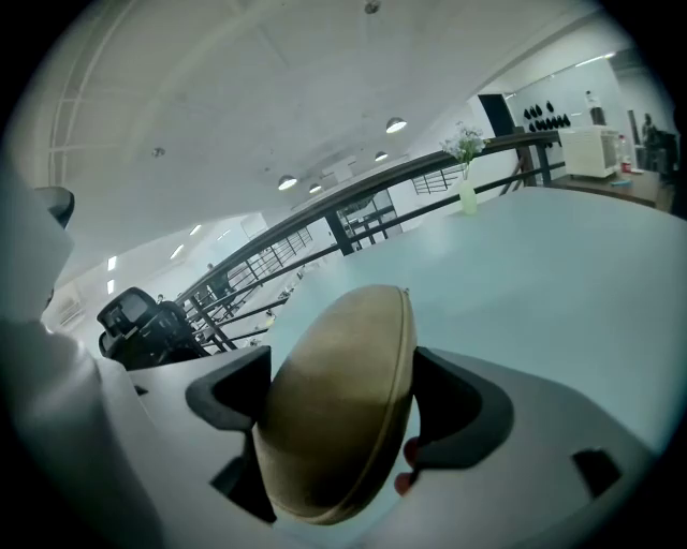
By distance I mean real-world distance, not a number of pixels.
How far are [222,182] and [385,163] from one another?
608.8 cm

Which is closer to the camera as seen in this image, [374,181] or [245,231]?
[374,181]

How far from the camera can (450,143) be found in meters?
0.38

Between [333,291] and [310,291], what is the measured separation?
11.3cm

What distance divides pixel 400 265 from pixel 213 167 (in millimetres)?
4417

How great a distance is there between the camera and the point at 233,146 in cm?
256.7

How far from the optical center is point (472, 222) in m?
0.45

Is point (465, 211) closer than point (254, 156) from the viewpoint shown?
Yes

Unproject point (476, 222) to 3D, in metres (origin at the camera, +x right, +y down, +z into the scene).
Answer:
(0.434, -0.164, 0.438)

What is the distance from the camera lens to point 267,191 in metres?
5.10

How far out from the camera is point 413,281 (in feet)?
1.17

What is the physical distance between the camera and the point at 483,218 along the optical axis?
43.5 centimetres

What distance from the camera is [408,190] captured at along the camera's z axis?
6.48m

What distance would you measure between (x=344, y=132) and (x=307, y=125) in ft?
4.45

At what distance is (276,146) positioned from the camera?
3.42 metres

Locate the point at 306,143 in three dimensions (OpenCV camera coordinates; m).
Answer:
(-1.101, -3.730, 3.893)

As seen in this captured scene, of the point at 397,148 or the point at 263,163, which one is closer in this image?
the point at 263,163
